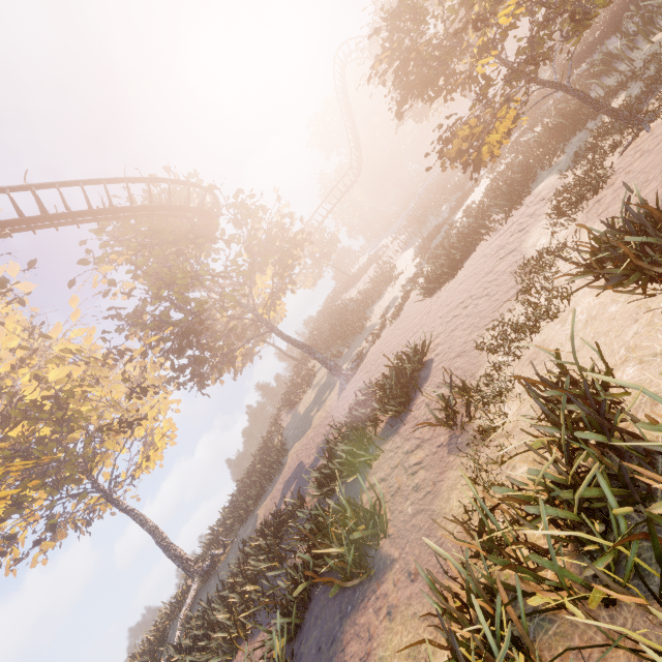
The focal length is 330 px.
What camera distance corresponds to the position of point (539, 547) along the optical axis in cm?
374

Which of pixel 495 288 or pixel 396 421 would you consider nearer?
pixel 396 421

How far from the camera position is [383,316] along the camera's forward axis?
24938 mm

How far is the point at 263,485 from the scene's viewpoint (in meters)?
23.8

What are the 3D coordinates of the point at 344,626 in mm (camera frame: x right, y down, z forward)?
(261, 5513, 6180)

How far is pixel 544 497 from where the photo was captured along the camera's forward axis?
4.60m

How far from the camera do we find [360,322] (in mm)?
29109

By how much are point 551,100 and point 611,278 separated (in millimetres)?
22429

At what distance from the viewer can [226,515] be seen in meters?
26.7

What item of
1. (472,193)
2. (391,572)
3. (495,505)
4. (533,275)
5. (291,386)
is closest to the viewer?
(495,505)

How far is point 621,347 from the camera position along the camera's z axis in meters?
5.02

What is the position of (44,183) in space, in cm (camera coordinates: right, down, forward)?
(-1296, -668, 1500)

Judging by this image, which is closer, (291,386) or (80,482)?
(80,482)

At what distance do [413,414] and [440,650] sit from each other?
5.67 meters

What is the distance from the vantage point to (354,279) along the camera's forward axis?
1780 inches

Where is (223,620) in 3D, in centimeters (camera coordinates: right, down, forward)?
(-366, 987, 1130)

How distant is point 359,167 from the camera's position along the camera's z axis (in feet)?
131

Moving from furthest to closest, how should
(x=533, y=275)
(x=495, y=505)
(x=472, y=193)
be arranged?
(x=472, y=193) → (x=533, y=275) → (x=495, y=505)

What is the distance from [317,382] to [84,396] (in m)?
17.9

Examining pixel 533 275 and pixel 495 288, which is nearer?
pixel 533 275

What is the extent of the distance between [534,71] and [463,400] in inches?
330

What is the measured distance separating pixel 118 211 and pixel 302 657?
61.7 feet

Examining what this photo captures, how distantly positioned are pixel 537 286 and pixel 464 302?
131 inches
